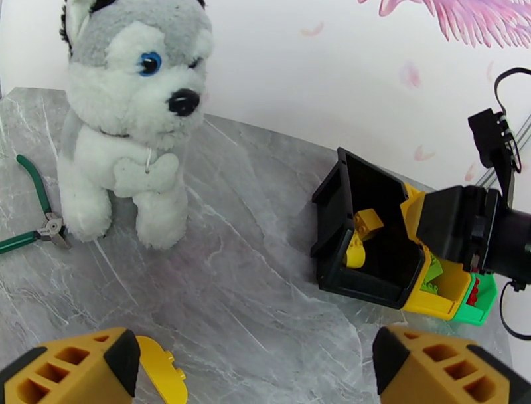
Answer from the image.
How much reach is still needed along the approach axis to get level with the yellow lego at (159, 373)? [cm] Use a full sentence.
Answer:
Looking down the gripper's axis, the fingertips are behind the yellow lego at (159, 373) by 3.1 cm.
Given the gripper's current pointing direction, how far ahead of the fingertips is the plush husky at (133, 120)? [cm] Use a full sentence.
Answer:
Along the gripper's pointing direction, the plush husky at (133, 120) lies ahead of the fingertips by 9.6 cm.
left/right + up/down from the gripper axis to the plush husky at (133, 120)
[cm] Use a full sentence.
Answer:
To line the gripper up with the plush husky at (133, 120) in its own frame, it should move 7.5 cm left and 6.3 cm up.
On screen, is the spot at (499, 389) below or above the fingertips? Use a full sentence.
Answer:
The spot at (499, 389) appears below the fingertips in the image.
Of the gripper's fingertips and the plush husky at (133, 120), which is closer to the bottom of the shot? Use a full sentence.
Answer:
The gripper's fingertips are closer to the bottom edge than the plush husky at (133, 120).
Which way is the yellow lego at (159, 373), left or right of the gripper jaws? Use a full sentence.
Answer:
Measured against the claw, the yellow lego at (159, 373) lies left.
